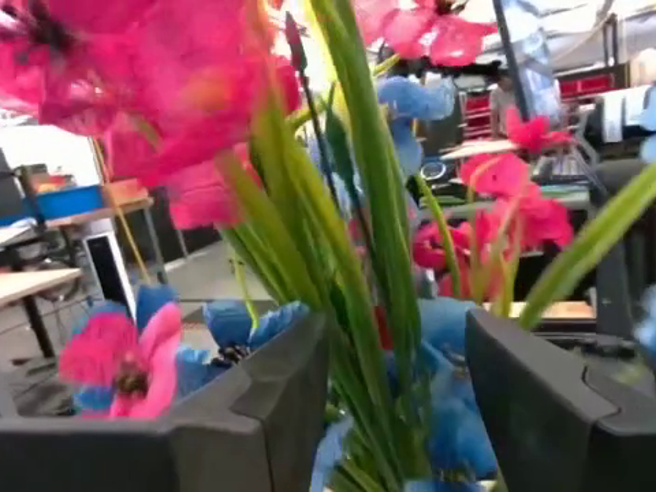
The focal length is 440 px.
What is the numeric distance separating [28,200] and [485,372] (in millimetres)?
3347

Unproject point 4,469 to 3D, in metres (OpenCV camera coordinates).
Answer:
(-0.026, 0.018, 0.038)

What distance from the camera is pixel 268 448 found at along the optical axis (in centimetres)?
6.2

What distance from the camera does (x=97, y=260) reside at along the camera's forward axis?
2.80 m

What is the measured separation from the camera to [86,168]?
4.27 meters

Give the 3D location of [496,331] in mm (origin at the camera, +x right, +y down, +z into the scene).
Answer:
(35, 18, 89)

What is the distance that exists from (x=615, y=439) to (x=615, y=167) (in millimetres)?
346

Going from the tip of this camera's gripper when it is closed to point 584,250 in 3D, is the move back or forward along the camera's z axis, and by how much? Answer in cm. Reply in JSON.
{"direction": "forward", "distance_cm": 2.4}

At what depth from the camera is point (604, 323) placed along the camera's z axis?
33.2 centimetres

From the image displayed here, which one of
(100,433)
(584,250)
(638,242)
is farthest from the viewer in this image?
(638,242)

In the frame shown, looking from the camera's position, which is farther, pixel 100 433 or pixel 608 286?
pixel 608 286

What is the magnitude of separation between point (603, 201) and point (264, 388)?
1.158ft

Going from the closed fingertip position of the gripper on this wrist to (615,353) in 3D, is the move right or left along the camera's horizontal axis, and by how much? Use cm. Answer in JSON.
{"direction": "right", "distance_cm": 17.3}

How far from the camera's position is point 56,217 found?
3318 millimetres

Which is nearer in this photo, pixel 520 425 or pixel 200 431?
pixel 200 431

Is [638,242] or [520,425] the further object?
[638,242]

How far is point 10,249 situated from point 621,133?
120.39 inches

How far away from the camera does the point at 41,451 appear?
3.7 cm

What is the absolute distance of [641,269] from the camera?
0.32 m

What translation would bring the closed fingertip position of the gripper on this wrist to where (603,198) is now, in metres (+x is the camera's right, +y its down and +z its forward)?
(0.198, -0.057, 0.223)

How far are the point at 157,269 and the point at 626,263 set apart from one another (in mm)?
4124

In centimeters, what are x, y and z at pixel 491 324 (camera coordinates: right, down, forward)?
(3.5, 1.7, 9.3)

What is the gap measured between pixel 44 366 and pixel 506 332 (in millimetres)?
3583

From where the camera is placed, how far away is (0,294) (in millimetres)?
1780

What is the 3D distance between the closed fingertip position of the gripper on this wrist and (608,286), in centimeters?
30.2

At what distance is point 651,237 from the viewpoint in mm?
314

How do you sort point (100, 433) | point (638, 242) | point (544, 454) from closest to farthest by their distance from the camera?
point (100, 433), point (544, 454), point (638, 242)
